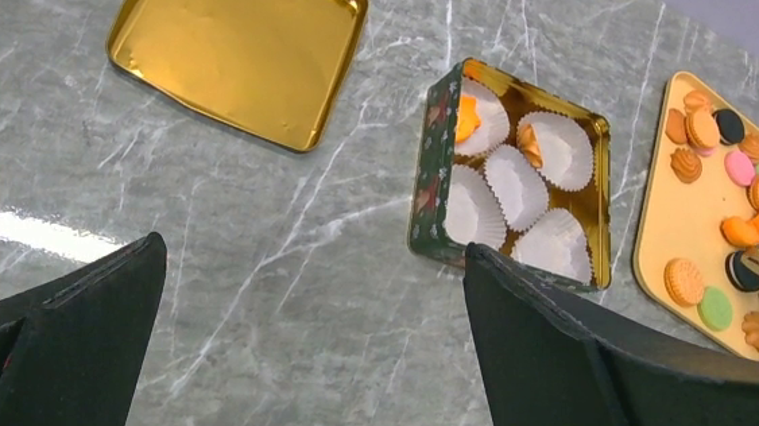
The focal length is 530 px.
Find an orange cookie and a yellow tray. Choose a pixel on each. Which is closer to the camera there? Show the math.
Orange cookie: at (684, 281), depth ≈ 53.5 cm
Yellow tray: at (235, 24), depth ≈ 43.5 cm
Depths: 43.5 < 53.5
Closer: yellow tray
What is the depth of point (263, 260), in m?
0.391
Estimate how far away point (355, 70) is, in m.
0.469
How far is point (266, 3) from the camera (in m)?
0.452
